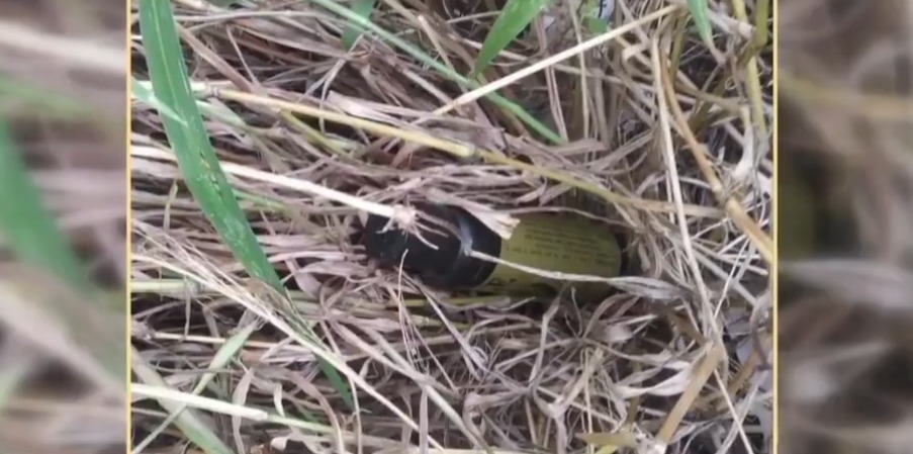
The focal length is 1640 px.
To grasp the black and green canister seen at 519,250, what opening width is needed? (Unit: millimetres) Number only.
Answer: 37
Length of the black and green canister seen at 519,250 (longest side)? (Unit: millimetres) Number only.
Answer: 123
